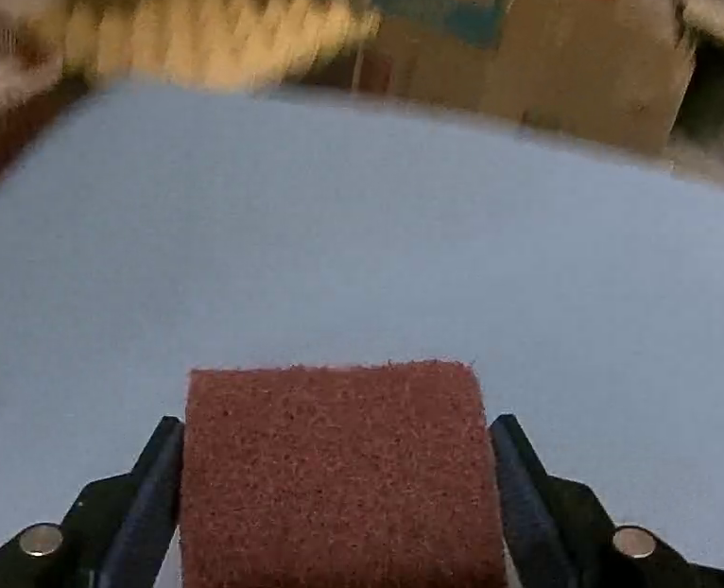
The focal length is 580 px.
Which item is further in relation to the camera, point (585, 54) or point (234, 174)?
point (585, 54)

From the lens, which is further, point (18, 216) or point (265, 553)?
point (18, 216)

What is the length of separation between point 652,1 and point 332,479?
0.759m

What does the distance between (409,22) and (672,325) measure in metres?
0.498

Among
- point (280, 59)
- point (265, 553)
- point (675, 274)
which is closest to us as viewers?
point (265, 553)

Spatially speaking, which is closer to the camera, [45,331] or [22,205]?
[45,331]

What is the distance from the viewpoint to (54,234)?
0.223 m

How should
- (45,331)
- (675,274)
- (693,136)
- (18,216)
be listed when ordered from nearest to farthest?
(45,331) < (18,216) < (675,274) < (693,136)

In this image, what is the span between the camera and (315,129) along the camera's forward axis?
0.297 m

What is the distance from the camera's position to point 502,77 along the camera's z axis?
0.589 m

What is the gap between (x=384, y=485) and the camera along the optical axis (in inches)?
4.08

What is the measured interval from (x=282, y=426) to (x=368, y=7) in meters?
0.603

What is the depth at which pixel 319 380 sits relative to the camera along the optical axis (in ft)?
0.384

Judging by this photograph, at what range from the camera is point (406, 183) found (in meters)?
0.272

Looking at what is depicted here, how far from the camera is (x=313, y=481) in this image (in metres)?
0.103

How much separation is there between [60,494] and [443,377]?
116 millimetres

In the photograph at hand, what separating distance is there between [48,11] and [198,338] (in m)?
0.524

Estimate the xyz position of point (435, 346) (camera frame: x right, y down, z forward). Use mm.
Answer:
(26, 19, 206)

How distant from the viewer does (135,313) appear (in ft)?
0.655

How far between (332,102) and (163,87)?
10.2 centimetres

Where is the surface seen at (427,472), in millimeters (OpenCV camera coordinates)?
(12, 33, 105)

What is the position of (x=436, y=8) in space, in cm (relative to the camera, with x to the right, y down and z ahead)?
(8.4, -31.2, 58.2)

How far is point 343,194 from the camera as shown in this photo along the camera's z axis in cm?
26.1
